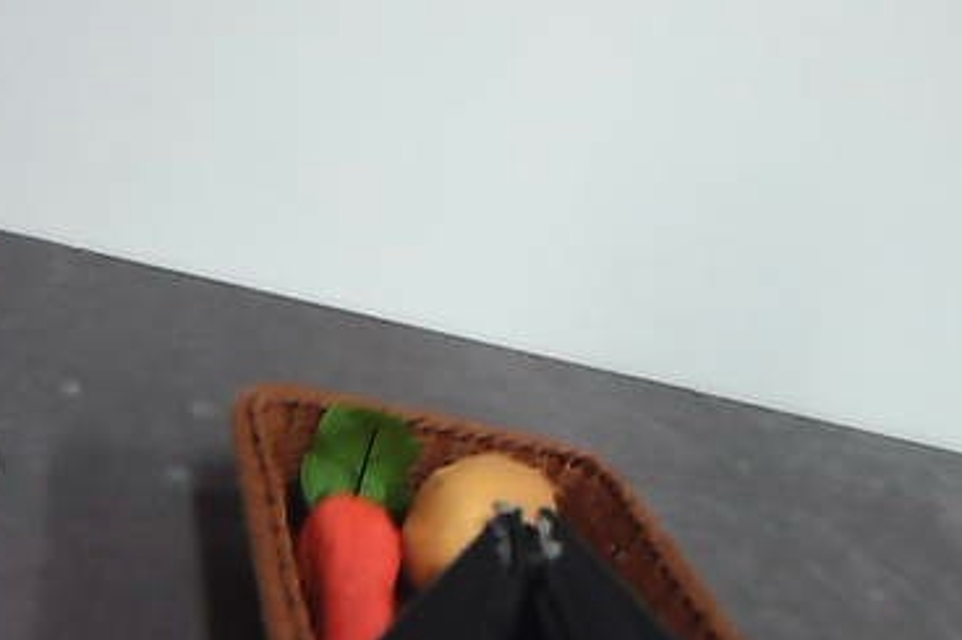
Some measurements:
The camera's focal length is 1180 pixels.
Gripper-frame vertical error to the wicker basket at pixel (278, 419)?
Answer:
down: 6.0 inches
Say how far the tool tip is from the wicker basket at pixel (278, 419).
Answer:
15.7 inches
